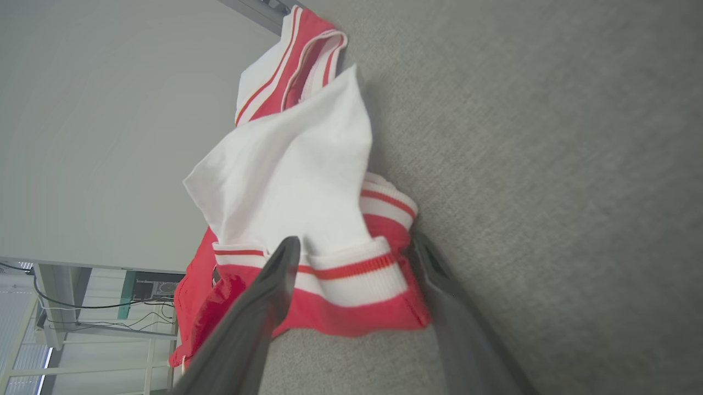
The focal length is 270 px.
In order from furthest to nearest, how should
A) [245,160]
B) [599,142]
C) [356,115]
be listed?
[245,160], [356,115], [599,142]

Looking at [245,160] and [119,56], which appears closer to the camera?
[245,160]

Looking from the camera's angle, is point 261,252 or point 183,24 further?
point 183,24

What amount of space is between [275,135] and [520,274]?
0.384ft

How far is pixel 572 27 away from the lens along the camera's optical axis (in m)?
0.07

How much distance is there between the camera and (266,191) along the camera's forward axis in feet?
0.48

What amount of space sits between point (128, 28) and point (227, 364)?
656mm

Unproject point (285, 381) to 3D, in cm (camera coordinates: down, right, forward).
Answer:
(9.3, -3.7, 15.5)

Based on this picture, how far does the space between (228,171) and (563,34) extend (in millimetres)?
153

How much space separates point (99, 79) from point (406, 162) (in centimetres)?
69.3

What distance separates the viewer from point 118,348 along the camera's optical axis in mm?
1747

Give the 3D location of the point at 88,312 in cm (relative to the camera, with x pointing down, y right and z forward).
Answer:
(42.5, -120.2, 119.7)

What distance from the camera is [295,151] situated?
5.12 inches

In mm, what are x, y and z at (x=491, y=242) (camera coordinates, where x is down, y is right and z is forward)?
(7, 40, 76)

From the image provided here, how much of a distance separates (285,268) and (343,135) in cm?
6.3

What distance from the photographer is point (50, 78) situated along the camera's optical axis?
1.568 ft

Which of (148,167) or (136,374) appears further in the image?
(136,374)

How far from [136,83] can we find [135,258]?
23.56 inches

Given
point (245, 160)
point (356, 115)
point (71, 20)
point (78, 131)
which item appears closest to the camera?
point (356, 115)

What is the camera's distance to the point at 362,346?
0.364 ft

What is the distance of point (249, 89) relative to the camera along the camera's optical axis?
0.879ft

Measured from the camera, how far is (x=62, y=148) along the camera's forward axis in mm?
576

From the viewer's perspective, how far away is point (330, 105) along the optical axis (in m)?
0.12
